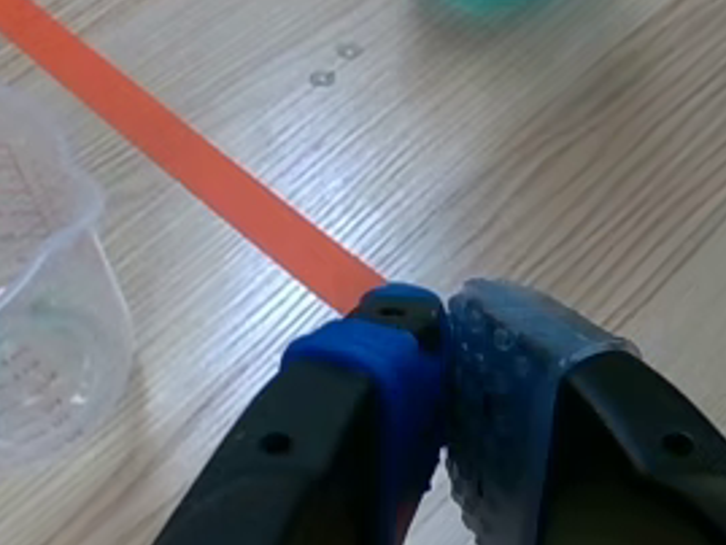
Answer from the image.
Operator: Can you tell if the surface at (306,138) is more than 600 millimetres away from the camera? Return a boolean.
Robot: False
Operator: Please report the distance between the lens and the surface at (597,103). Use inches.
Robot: Roughly 15.7 inches.
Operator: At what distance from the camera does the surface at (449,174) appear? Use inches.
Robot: Roughly 15.1 inches.
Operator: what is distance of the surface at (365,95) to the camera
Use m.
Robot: Roughly 0.406 metres.
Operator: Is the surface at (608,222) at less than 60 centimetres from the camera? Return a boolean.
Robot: True
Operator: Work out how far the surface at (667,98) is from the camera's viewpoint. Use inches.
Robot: Roughly 15.7 inches.
